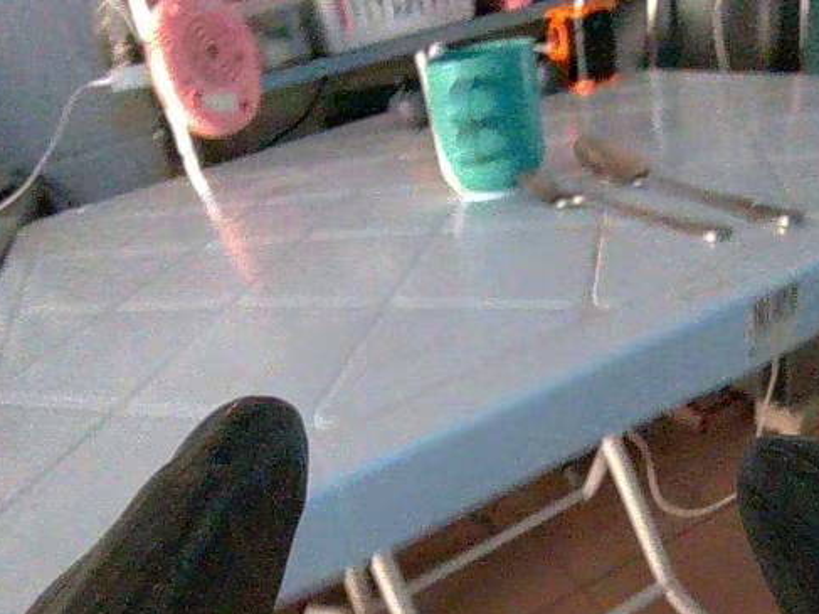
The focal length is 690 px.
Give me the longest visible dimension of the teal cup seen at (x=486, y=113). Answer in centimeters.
11.1 centimeters

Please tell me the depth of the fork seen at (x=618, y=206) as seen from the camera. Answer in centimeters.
42.1 centimeters

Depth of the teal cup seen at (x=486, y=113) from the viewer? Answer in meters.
0.450 meters

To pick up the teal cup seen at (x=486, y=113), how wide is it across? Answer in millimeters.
76 millimeters

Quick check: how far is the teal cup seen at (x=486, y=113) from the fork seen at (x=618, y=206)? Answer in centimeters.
11.0 centimeters

